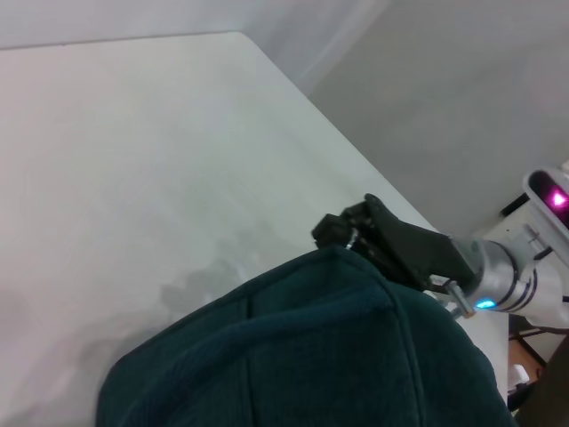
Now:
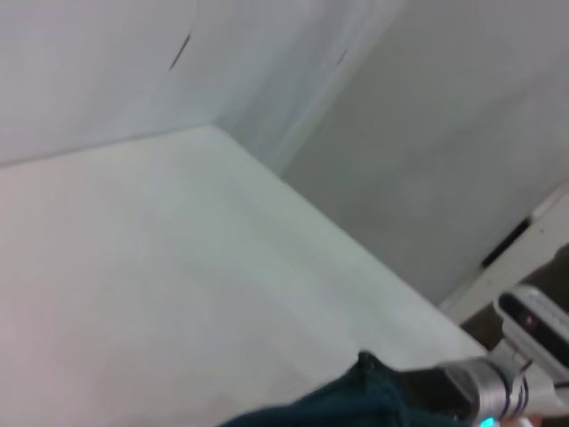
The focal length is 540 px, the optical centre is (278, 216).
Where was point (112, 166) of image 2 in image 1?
[128, 67]
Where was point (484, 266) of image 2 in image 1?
[504, 214]
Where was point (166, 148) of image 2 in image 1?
[188, 53]
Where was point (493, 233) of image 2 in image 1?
[518, 183]
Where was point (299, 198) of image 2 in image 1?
[323, 125]
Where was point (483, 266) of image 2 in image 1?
[503, 214]
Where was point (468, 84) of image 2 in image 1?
[517, 19]
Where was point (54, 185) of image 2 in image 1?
[64, 79]
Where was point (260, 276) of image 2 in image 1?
[277, 201]
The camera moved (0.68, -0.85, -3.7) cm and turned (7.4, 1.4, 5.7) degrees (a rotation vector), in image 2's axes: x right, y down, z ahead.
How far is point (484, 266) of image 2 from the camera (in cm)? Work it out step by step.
Same point in image 1: (504, 214)
Lens distortion: small
Without the rotation = (504, 214) rotated by (-7.4, -1.4, -5.7) degrees = (492, 262)
Disparity in x = 492 - 484 = 8 px, too small to triangulate
Estimated depth: about 169.6 cm
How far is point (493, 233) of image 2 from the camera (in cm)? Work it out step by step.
Same point in image 1: (518, 183)
Lens distortion: small
Without the rotation = (518, 183) rotated by (-7.4, -1.4, -5.7) degrees = (501, 230)
Disparity in x = 501 - 493 = 8 px, too small to triangulate
Estimated depth: about 163.6 cm
